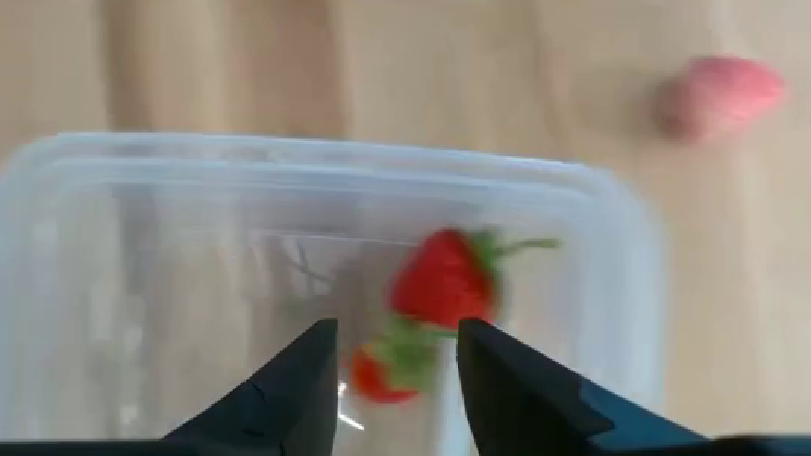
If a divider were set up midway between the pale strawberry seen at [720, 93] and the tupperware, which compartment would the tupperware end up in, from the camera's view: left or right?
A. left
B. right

A.

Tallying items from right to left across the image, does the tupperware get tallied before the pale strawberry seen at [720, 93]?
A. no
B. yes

A.

